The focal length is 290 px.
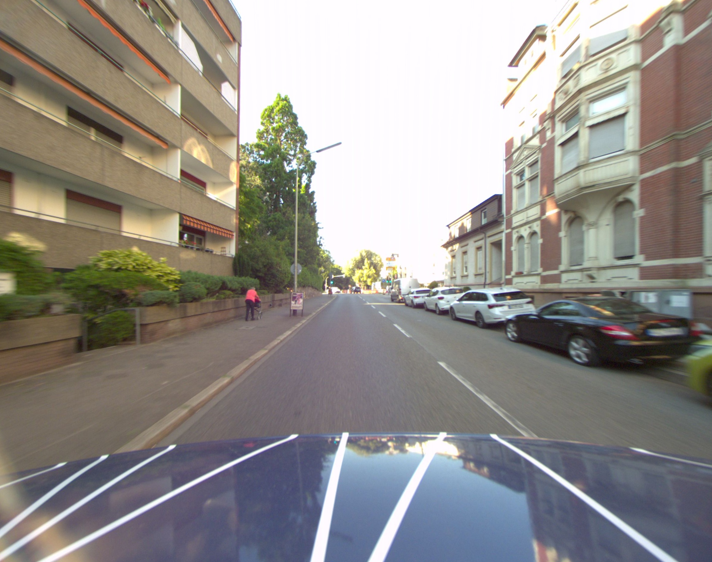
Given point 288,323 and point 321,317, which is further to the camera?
point 321,317

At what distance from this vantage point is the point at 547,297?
14.5 meters

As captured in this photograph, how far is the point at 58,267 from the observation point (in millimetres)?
7685

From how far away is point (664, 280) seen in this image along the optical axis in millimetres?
9303

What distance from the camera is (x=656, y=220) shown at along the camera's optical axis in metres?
9.61

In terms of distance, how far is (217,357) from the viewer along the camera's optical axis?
21.6 feet

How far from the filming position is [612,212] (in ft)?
37.0

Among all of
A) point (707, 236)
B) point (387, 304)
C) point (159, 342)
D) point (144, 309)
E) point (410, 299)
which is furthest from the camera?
point (387, 304)

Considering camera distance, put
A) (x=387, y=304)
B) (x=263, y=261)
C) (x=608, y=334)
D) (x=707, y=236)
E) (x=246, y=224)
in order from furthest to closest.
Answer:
(x=387, y=304), (x=246, y=224), (x=263, y=261), (x=707, y=236), (x=608, y=334)

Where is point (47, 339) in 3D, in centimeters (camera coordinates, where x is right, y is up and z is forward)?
(-509, -97, 453)

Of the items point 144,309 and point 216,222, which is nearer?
point 144,309

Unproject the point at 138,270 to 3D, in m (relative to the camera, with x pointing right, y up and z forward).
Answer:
(-6.07, 0.30, 7.81)

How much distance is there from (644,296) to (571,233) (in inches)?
229

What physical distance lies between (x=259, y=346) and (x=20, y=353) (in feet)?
14.7

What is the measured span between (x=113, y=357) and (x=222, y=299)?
4907mm

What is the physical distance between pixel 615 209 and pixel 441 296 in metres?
7.83

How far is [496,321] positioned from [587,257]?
557 centimetres

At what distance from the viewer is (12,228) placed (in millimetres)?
6737

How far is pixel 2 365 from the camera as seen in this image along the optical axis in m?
3.96

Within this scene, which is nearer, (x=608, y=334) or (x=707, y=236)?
(x=608, y=334)

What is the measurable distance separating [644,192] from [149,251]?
1742 cm

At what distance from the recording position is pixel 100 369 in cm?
519

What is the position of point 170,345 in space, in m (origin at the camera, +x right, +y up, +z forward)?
(-5.04, -1.74, 7.57)
